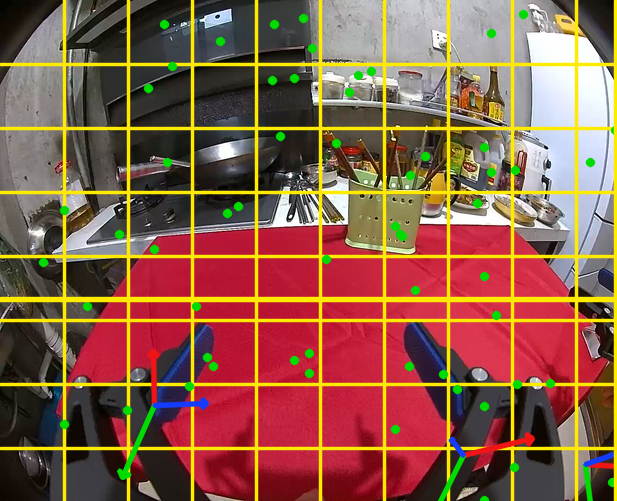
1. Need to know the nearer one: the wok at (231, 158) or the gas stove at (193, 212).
wok
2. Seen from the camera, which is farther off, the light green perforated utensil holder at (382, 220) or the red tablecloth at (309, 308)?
light green perforated utensil holder
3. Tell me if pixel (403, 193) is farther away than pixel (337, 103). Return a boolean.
false
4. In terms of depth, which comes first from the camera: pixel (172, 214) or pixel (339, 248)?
pixel (339, 248)
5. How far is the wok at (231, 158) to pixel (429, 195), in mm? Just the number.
492
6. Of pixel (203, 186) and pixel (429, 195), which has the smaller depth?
pixel (429, 195)
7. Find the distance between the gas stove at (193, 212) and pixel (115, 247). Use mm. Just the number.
289
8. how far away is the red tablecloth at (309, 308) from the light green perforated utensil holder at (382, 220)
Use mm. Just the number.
207
